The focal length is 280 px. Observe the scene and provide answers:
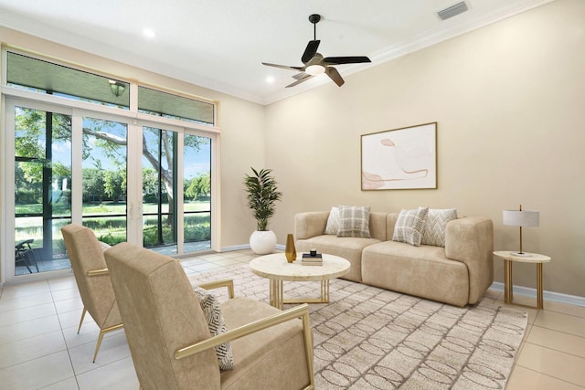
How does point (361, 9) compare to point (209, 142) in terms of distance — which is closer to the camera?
point (361, 9)

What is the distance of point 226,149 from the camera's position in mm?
5773

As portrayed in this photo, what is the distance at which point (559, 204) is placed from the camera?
9.86 ft

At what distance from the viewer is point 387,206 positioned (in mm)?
4391

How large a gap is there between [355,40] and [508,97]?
6.83 ft

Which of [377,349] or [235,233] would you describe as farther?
[235,233]

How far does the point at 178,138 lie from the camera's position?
521 cm

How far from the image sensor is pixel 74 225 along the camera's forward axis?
2.05m

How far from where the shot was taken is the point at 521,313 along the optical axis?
105 inches

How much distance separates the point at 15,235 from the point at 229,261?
2.85 metres

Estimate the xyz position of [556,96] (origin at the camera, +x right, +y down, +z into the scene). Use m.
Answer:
(2.81, -1.05, 3.03)

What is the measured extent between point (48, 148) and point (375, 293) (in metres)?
4.70

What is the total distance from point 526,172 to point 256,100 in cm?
496

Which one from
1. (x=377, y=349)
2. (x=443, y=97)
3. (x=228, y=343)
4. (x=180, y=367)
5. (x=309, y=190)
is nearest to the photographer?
(x=180, y=367)

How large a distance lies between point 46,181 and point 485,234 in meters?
5.49

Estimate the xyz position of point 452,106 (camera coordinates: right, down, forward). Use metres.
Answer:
(2.10, -1.17, 3.75)

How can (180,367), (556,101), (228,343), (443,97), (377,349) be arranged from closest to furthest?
(180,367), (228,343), (377,349), (556,101), (443,97)

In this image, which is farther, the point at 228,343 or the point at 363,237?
the point at 363,237

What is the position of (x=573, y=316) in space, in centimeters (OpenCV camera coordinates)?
(259, 112, 262)

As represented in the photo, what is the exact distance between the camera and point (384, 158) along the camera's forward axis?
14.4 ft

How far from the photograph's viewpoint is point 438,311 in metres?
2.73

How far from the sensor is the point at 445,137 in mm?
3809

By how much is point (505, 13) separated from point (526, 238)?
8.58 ft
